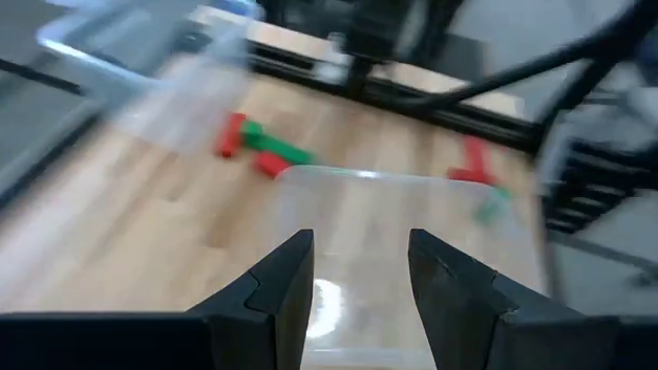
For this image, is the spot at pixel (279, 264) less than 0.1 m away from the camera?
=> Yes
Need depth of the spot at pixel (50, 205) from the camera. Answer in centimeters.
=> Approx. 44.0 cm
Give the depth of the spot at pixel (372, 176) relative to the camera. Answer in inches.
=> Approx. 22.0 in
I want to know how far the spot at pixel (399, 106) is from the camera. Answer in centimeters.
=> Approx. 65.6 cm
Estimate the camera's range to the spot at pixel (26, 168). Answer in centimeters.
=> Approx. 45.3 cm
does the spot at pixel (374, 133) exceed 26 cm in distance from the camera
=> Yes
